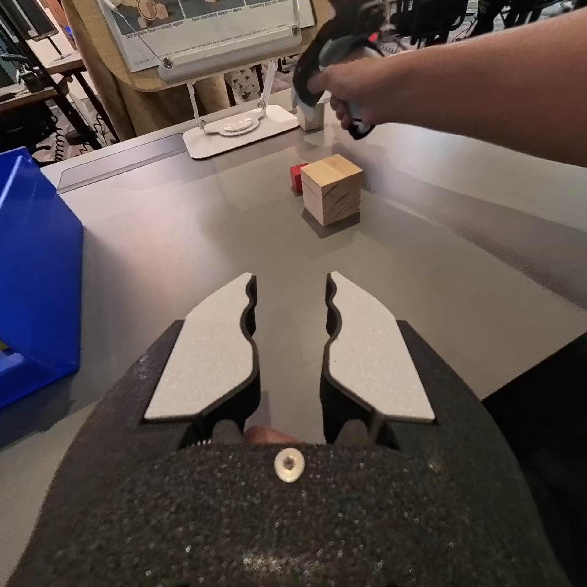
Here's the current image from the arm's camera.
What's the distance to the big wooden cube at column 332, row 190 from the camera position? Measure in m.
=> 0.259 m
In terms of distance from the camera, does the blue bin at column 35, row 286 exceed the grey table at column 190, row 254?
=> nope
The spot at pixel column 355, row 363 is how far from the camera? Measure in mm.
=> 75 mm
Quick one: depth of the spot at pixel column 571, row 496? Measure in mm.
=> 216 mm
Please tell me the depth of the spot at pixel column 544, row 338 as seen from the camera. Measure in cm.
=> 17.9 cm
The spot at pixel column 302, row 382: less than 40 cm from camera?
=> yep
